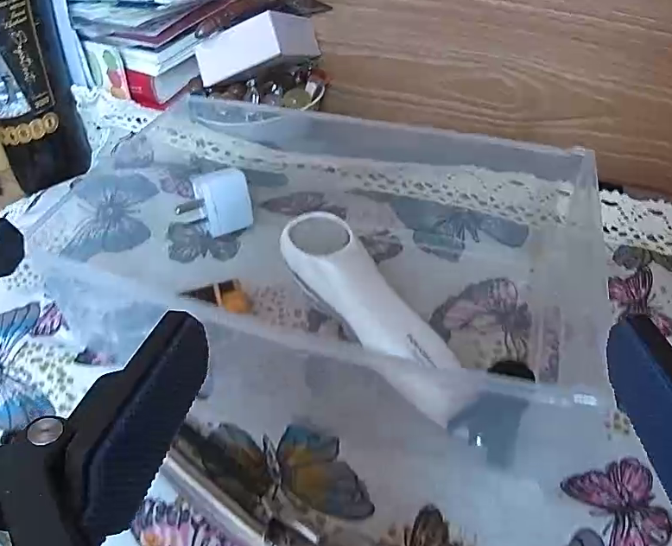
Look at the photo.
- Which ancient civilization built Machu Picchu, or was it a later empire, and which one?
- Machu Picchu was built by the Inca Empire in the 15th century.
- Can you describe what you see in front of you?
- I see an open container holding a few small items on a cloth-covered table, with books and other things behind it and my gripper's fingers at the edges.
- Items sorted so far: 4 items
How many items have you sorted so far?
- 4 items.
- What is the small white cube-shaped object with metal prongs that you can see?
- It is a plug-in power adapter.
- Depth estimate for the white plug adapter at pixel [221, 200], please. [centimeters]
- Close to 31.9 cm.
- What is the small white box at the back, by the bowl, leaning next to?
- A stack of books and papers.
